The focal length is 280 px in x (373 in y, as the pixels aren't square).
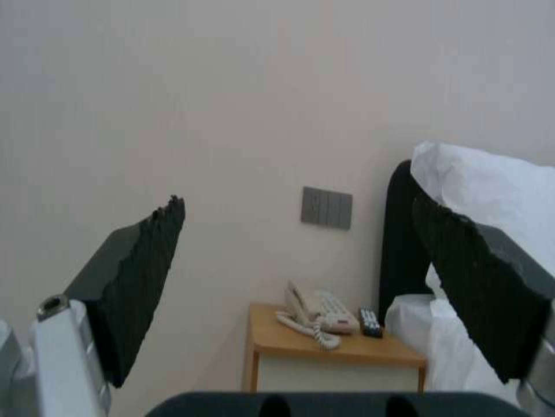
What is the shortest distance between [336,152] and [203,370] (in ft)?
2.241

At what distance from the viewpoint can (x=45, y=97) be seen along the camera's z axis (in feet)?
2.719

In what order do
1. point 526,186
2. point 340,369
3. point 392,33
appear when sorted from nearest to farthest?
point 340,369
point 526,186
point 392,33

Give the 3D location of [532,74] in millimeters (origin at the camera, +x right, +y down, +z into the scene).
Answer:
(944, -374, 1045)

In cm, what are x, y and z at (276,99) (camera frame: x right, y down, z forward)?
(-0.9, -26.8, 92.7)

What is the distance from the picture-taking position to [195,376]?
87.6cm

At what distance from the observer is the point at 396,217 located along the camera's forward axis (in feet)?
2.908

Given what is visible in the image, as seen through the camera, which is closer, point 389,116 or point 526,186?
point 526,186

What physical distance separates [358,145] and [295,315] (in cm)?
49.2

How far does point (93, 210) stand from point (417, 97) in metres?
1.106

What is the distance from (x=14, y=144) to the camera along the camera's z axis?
81.6 centimetres

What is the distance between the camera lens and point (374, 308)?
0.965 metres

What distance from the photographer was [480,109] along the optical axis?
102.5cm

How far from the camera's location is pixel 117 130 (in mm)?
857

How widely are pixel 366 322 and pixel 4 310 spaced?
3.377 ft

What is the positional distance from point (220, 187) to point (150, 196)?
0.217 m

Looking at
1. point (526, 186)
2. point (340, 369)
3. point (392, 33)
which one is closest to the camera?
point (340, 369)

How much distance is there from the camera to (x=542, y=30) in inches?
41.01

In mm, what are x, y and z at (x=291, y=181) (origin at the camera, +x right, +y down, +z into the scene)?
(40, -67, 932)

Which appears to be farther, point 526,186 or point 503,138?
point 503,138

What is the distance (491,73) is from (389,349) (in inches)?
34.97

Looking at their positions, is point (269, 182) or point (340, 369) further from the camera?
point (269, 182)

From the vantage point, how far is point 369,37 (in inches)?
38.04
